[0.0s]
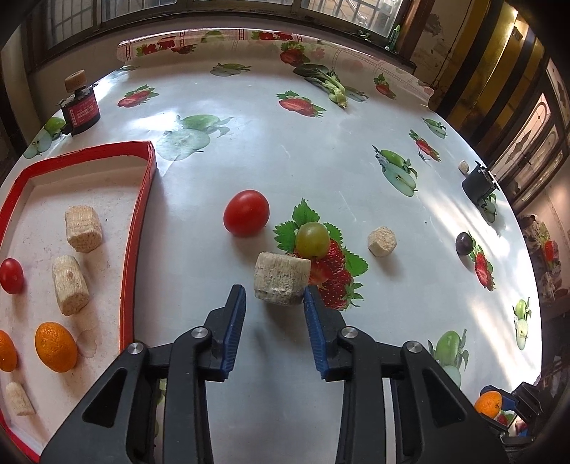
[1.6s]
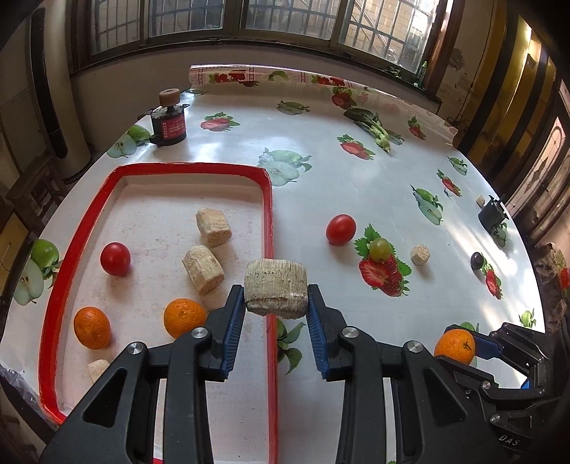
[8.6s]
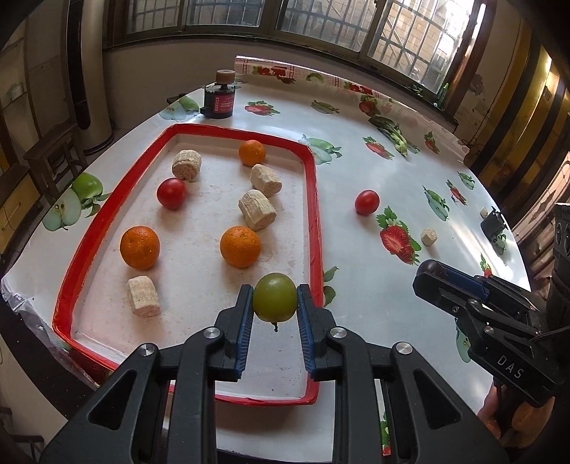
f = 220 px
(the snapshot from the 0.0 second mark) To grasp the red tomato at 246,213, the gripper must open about 3.5 centimeters.
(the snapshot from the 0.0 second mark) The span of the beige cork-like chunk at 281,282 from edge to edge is 3.1 centimeters.
